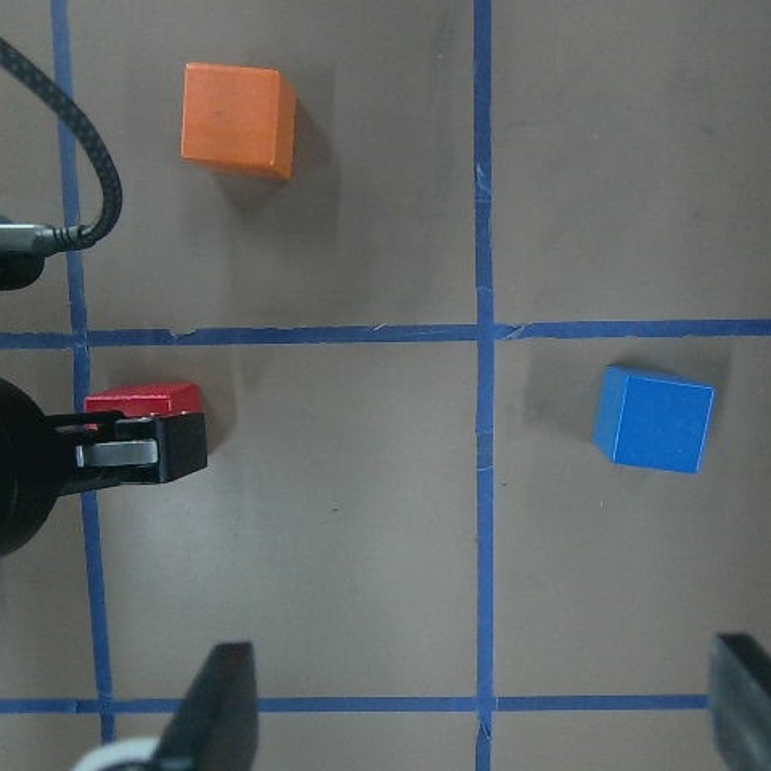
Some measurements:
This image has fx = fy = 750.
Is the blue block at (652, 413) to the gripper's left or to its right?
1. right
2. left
1.
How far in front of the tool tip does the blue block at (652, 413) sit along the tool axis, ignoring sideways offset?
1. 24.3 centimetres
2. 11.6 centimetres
1.
